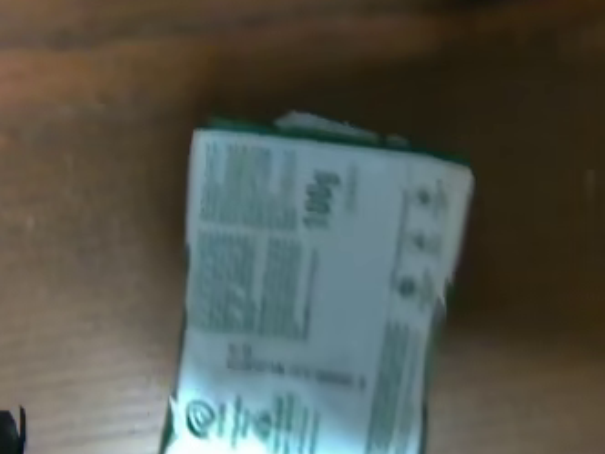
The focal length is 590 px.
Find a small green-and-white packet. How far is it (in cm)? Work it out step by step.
Location: (308, 341)
Edges: (183, 335), (429, 364)
Span in the image = √((429 − 183)² + (364 − 335)²) = 248 px
Physical span ≈ 4.9 cm
Depth = focal length × physical span / span in the image = 590 × 4.9 / 248 = 11.7 cm
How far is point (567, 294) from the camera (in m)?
0.14
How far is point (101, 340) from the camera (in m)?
0.15
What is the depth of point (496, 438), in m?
0.14
